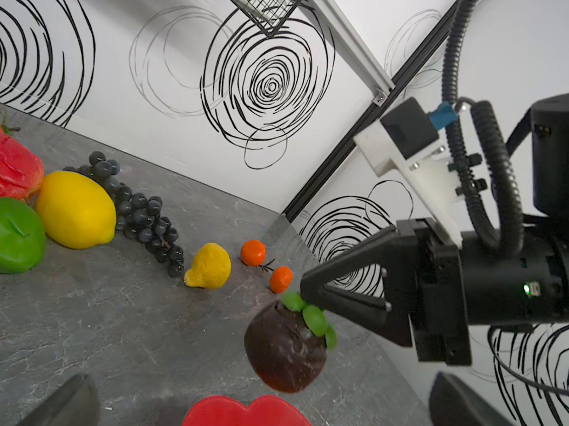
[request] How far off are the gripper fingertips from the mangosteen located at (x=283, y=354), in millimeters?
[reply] Approximately 173 mm.
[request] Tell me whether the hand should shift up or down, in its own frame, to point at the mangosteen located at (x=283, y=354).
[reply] Down.
